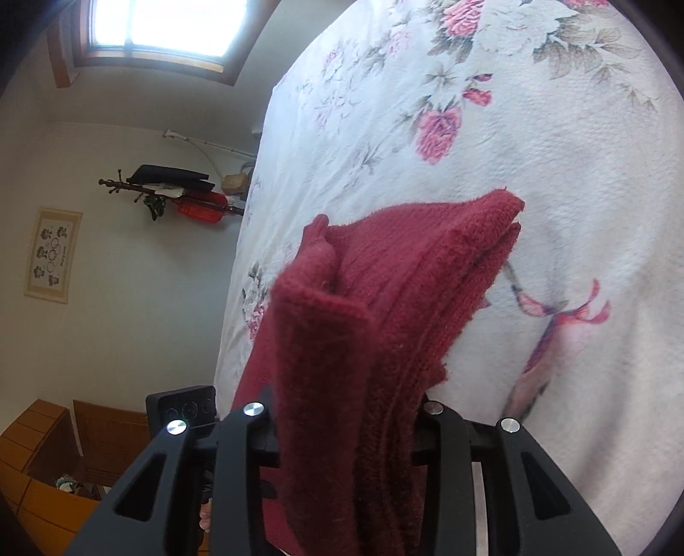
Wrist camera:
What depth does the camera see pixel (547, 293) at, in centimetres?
That's 13.3 centimetres.
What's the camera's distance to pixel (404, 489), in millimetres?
I'd estimate 74 millimetres.
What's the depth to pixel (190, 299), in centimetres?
Roughly 225.8 centimetres from the viewpoint.
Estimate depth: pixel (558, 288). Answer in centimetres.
Its depth is about 12.6 centimetres.
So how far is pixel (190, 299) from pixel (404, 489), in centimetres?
Estimated: 265.0 centimetres.
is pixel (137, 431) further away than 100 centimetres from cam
Yes
